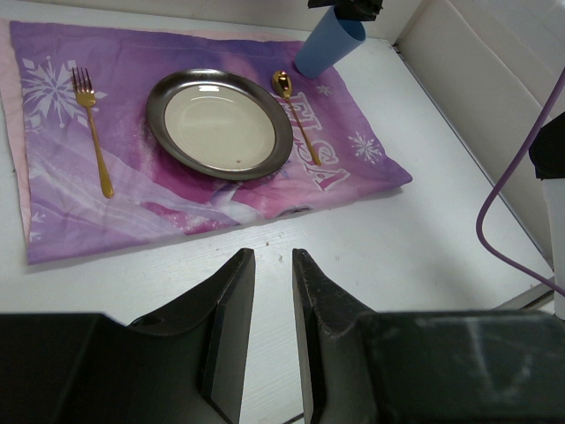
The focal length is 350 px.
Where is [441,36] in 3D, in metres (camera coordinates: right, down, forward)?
(0.393, -0.452, 0.857)

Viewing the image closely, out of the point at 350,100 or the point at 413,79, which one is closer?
the point at 350,100

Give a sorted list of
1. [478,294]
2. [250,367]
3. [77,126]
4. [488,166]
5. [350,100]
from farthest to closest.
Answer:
[488,166], [350,100], [478,294], [77,126], [250,367]

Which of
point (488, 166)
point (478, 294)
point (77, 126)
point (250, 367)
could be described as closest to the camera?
point (250, 367)

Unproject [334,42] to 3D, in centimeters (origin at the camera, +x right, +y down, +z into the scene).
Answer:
(8.7, -31.0, 61.1)

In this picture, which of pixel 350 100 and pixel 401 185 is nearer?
pixel 401 185

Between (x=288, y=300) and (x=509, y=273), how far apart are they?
0.452m

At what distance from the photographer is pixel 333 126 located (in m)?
0.643

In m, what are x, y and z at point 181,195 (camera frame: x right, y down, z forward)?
(-0.136, -0.028, 0.454)

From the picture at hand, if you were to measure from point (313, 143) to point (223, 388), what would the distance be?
1.803 feet

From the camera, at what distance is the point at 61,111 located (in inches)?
17.86

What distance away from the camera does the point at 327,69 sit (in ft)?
2.245

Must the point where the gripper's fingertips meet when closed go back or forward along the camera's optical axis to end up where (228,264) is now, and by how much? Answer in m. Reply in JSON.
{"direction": "back", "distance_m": 0.030}

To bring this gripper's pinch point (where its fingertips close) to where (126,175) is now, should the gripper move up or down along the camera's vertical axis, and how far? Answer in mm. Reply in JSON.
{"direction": "up", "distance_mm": 70}

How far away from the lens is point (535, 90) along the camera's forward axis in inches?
27.96

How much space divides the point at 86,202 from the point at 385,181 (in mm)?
456

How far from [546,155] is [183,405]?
0.471 metres

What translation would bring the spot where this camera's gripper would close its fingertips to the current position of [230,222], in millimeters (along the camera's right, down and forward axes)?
(-66, -9, 308)

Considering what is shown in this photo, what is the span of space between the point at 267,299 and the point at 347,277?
5.07 inches

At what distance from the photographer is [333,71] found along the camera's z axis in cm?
73.5

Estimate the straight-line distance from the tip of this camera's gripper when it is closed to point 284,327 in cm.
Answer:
30.5

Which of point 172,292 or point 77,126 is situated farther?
point 77,126

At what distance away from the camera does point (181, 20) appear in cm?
65.0

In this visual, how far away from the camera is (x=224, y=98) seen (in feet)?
1.866

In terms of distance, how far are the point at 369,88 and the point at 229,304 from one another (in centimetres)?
77.6

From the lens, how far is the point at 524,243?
2.290 feet

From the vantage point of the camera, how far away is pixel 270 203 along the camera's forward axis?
488 millimetres
